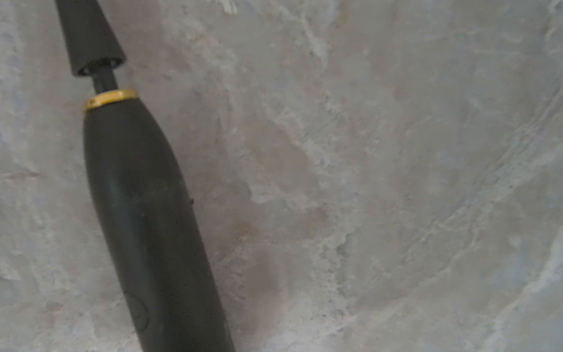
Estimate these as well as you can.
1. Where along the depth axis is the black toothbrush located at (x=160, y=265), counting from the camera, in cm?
8.9 cm
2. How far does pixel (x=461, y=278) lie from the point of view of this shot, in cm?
13.0 cm
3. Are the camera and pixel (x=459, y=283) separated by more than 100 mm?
yes
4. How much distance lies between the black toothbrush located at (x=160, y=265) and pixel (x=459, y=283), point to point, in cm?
9.5 cm
